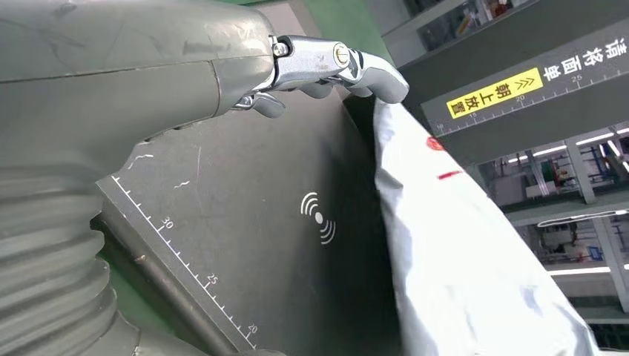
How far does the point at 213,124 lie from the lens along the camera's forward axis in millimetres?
246

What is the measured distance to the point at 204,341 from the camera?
0.657ft
